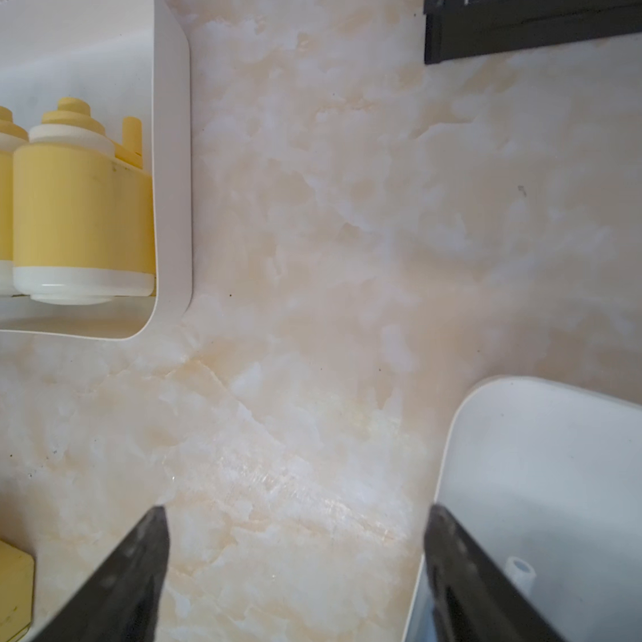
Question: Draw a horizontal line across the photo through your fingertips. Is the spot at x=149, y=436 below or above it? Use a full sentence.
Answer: The spot at x=149, y=436 appears above the fingertips in the photo.

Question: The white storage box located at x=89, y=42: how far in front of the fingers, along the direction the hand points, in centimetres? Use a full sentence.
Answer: To be level with the white storage box located at x=89, y=42, the gripper must still advance 24.2 cm.

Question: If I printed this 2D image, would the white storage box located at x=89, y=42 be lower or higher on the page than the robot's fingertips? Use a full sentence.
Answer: The white storage box located at x=89, y=42 is higher in the 2D image.

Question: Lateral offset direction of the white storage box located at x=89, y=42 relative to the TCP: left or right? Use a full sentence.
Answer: To reach the white storage box located at x=89, y=42, the hand has to go left.

